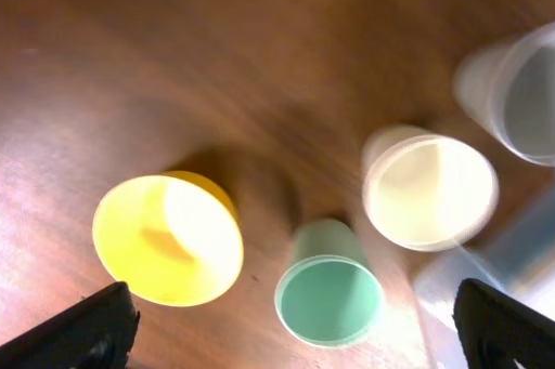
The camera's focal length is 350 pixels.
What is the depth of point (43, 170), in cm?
31.6
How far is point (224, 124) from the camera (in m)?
0.297
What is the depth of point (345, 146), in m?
0.301
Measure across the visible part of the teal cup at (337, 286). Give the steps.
Actual size ≈ 7.2 cm
Opposite edges: (287, 269), (382, 302)
Size in pixels = √((382 − 287)² + (302 − 269)²) = 101 px
